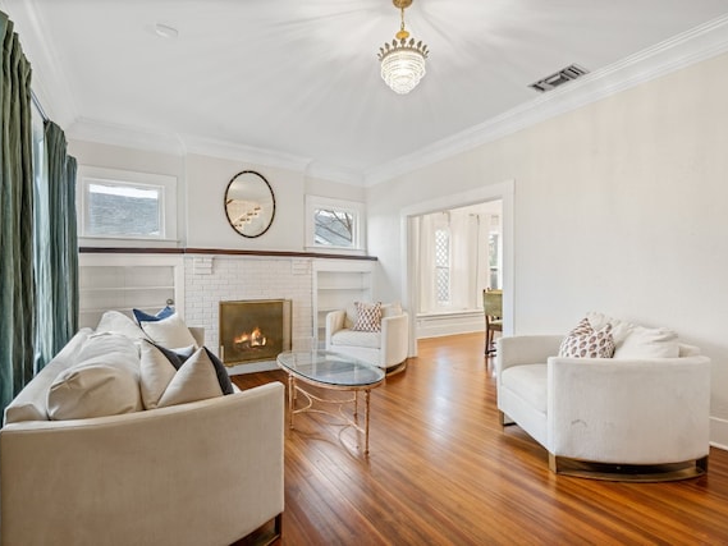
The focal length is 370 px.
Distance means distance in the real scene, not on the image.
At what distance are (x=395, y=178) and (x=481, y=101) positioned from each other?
200 centimetres

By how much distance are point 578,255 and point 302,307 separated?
323cm

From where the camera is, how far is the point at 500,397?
9.45 ft

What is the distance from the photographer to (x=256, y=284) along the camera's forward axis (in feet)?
15.1

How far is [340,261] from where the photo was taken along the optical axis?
211 inches

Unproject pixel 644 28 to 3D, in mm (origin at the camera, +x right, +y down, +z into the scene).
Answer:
(1789, -1566, 2436)

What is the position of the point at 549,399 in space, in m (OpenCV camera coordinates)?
(1.11, 0.76, 2.26)

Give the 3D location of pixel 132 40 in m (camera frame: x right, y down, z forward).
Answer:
(-1.56, -1.57, 2.43)

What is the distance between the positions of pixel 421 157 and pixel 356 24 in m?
2.59

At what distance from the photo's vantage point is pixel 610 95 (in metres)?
3.01

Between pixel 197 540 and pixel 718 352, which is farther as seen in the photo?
pixel 718 352

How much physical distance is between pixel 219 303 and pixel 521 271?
334cm

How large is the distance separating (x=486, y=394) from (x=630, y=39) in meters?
3.03

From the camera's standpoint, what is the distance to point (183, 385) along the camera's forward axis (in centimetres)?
149

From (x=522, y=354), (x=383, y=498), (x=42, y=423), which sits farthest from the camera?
(x=522, y=354)

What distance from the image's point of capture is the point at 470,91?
320 cm

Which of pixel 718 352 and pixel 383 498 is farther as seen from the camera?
pixel 718 352

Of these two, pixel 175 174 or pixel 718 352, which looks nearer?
pixel 718 352

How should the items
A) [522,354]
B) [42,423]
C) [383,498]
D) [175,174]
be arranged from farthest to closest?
[175,174] → [522,354] → [383,498] → [42,423]

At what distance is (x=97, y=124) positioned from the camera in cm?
375

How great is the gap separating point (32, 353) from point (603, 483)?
3.18 m

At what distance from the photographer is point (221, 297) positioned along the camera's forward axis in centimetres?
436

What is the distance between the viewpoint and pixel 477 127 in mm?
3922
